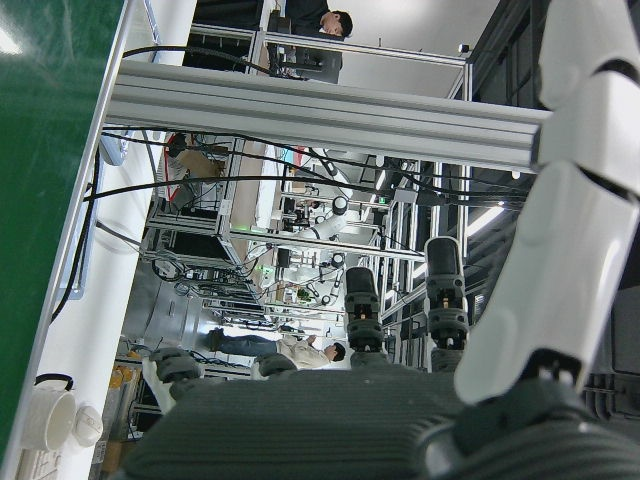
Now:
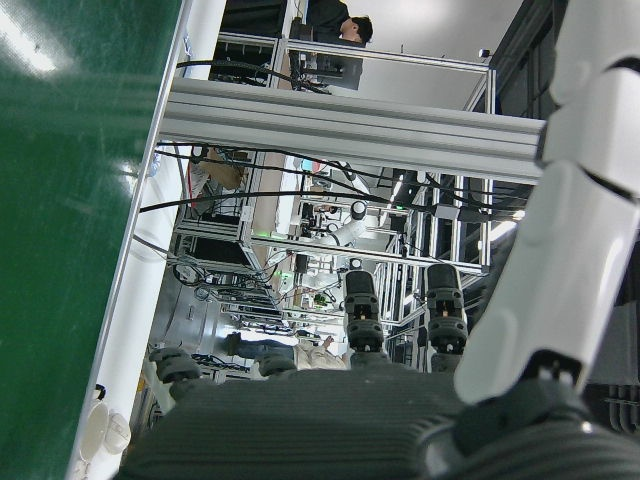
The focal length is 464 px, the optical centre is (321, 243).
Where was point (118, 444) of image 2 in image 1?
[90, 437]
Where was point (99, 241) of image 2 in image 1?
[38, 215]
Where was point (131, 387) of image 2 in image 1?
[103, 381]
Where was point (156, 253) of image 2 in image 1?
[128, 245]
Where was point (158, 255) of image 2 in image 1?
[130, 247]
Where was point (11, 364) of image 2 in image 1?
out of view
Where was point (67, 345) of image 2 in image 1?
[3, 318]
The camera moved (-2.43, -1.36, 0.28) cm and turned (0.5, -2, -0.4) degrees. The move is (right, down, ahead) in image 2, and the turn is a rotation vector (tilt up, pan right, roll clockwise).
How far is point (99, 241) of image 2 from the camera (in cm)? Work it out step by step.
Match in image 1: (38, 215)
Lens distortion: small
Without the rotation = (38, 215) rotated by (-0.5, 2, 0.4) degrees = (60, 218)
Parallax in x = 60 - 99 = -39 px
Pixels from centre = 60 - 321 = -261 px
Depth = (focal length * move right - pixels from centre * move ahead) / parallax = (464 * (-2.43) - (-261) * 0.28) / (-39) = (-1127.52 - (-73.08)) / (-39) = -1054.44 / (-39) = 27.0 cm
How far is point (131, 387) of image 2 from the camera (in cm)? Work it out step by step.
Match in image 1: (103, 381)
Lens distortion: small
Without the rotation = (103, 381) rotated by (-0.5, 2, 0.4) degrees = (121, 382)
Parallax in x = 121 - 131 = -10 px
Pixels from centre = 121 - 321 = -200 px
Depth = (focal length * move right - pixels from centre * move ahead) / parallax = (464 * (-2.43) - (-200) * 0.28) / (-10) = (-1127.52 - (-56)) / (-10) = -1071.52 / (-10) = 107.2 cm
